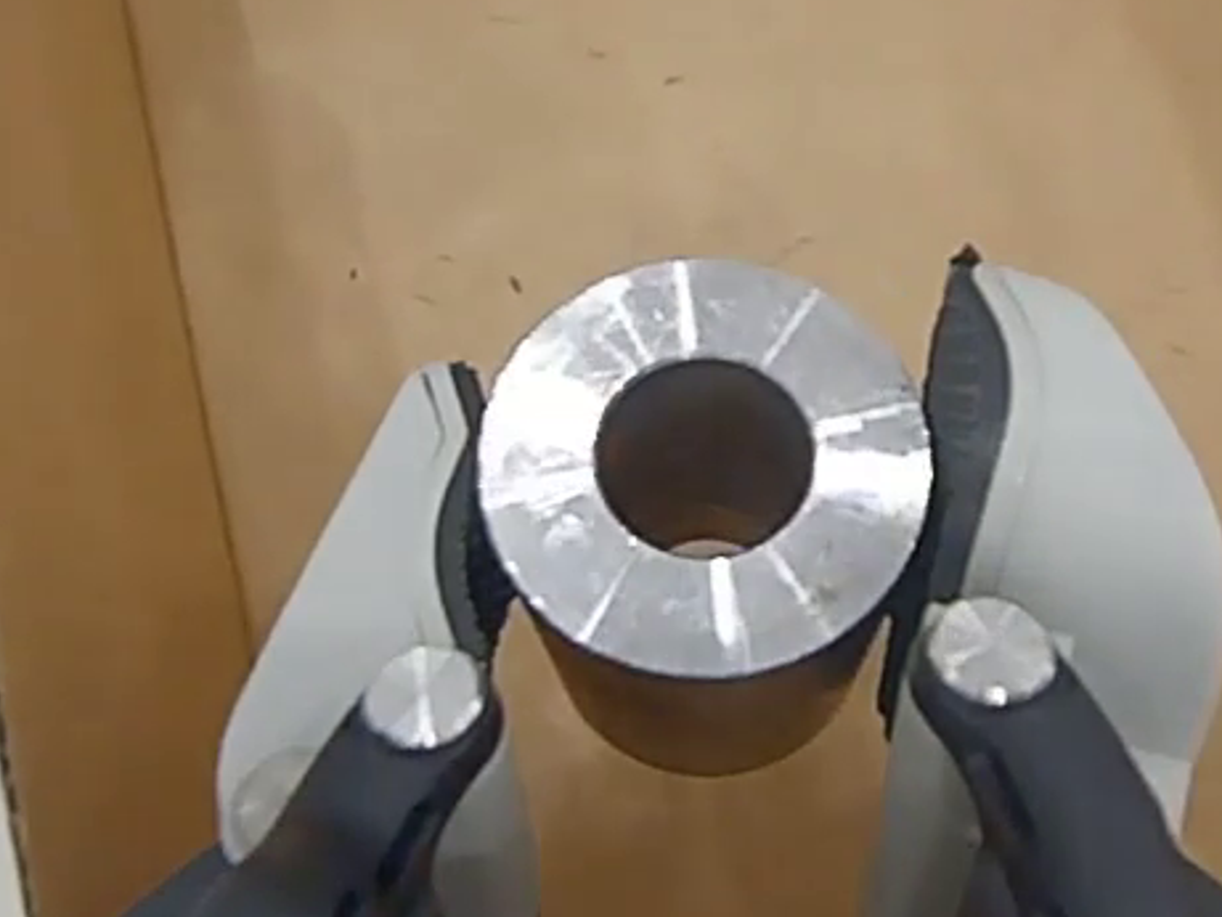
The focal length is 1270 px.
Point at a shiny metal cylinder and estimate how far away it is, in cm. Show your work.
Pixel: (730, 624)
Edge pixels: (528, 604), (919, 397)
Apparent span = sqrt((919 - 528)^2 + (604 - 397)^2) = 442 px
True span: about 3.7 cm
Distance = focal length * true span / apparent span = 1270 * 3.7 / 442 = 10.6 cm
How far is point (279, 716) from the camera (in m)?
0.09
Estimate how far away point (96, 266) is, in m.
0.17
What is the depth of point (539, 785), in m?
0.17
